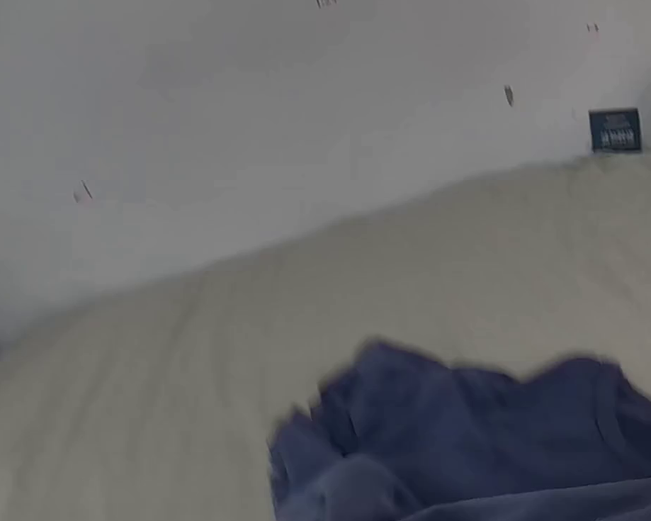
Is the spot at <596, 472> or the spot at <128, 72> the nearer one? the spot at <596, 472>
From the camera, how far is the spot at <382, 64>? 784 millimetres
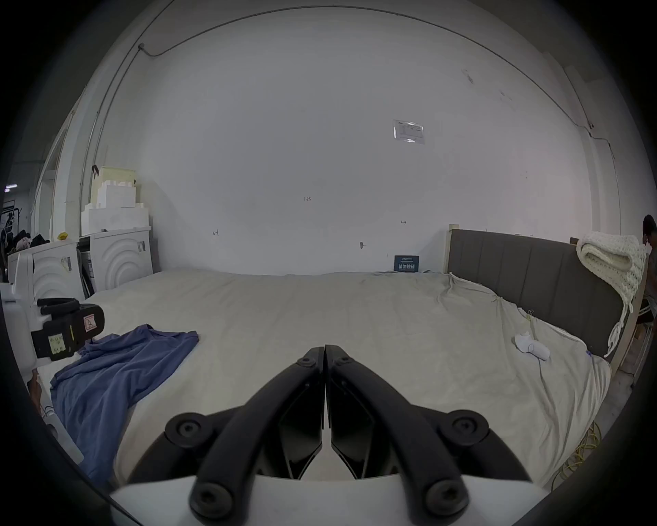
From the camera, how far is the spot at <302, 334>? 510 millimetres
